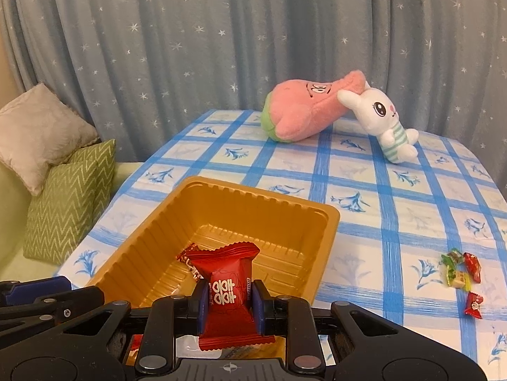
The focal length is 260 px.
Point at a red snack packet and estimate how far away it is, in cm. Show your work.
Pixel: (227, 265)
Edge pixels: (224, 246), (237, 346)
Apparent size = sqrt((237 - 224)^2 + (346 - 246)^2) = 101 px
Physical size ≈ 5.6 cm
Distance = focal length * physical size / apparent size = 260 * 5.6 / 101 = 14.4 cm
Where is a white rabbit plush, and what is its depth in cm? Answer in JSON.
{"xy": [374, 109], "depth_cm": 39.8}
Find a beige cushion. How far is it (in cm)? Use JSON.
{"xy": [35, 132], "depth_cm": 78.9}
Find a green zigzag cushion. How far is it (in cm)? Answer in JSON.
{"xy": [60, 215], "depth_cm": 75.9}
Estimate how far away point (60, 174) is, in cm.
79.3
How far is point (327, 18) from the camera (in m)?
0.525
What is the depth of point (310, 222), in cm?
30.9
